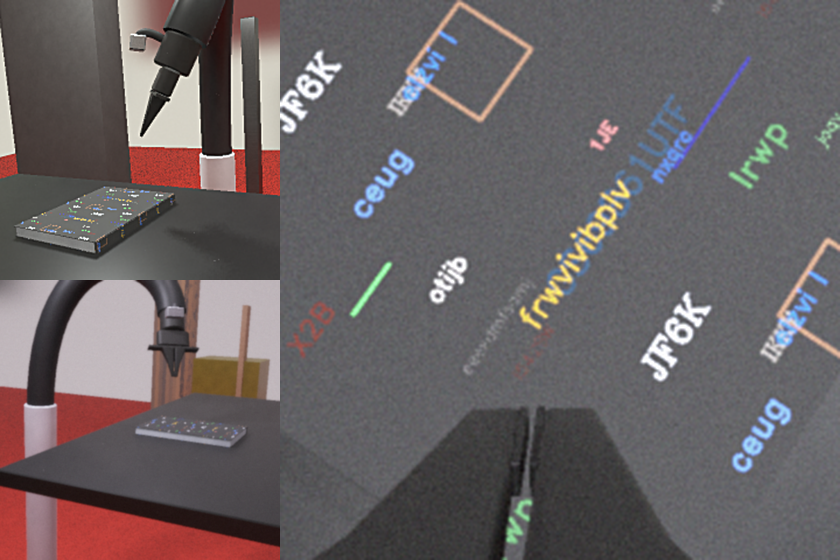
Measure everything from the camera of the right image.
**Question:** I'd like the distance from the camera to the book at pixel x=433, y=107. Roughly is fine. Say it as you would aloud.
**Answer:** Twenty-six centimetres

**Question:** Tell me the distance from the viewpoint to the point at x=757, y=182. Roughly is fine. Say it as you would aloud.
**Answer:** Twenty-five centimetres

**Question:** From this vantage point, how far off is the point at x=745, y=543? Roughly is fine. Say it as you would aloud.
**Answer:** Twenty-six centimetres

**Question:** How far into the scene is the point at x=796, y=463, counting from the camera? Roughly is fine. Say it as you would aloud.
**Answer:** Twenty-six centimetres

